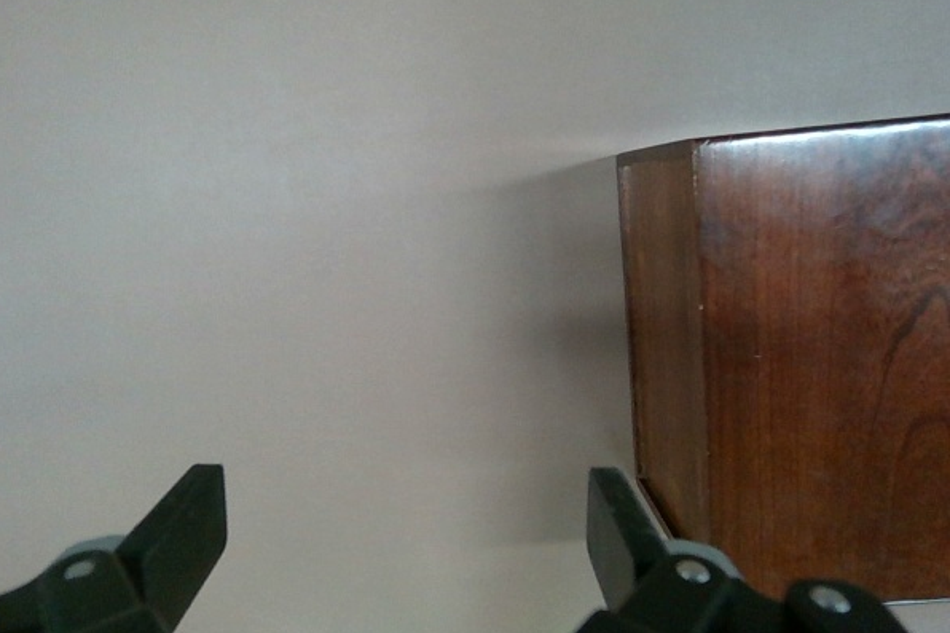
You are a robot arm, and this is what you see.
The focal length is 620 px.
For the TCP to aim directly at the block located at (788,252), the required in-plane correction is 24.0 cm to the right and 5.0 cm up.
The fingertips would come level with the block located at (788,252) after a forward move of 25.4 cm.
